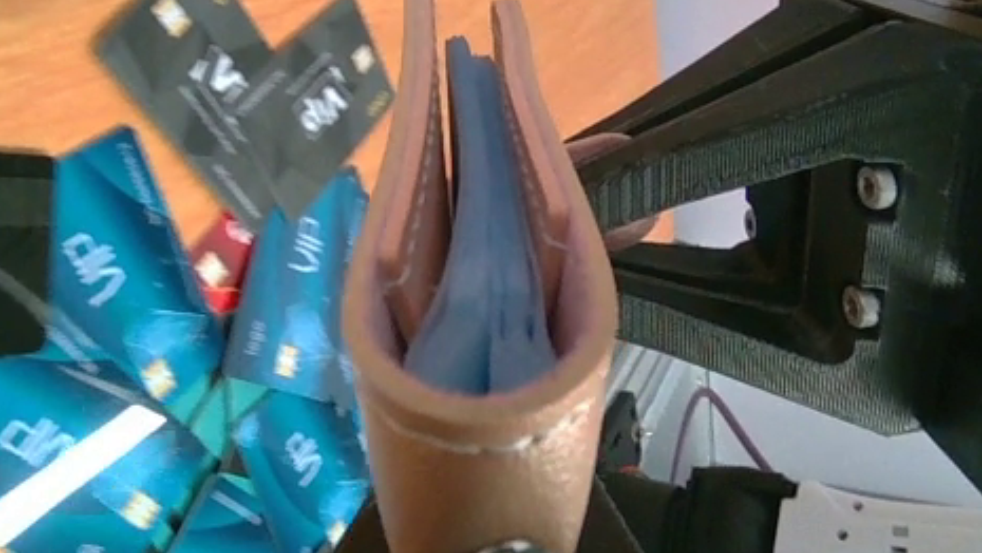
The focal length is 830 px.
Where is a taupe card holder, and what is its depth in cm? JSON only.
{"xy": [480, 467], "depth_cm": 5.0}
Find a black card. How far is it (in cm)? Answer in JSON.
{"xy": [184, 49], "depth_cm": 26.1}
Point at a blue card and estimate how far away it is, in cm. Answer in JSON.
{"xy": [49, 456], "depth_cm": 22.7}
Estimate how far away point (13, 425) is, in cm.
21.8
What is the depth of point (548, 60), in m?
0.496
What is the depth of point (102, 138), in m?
0.238
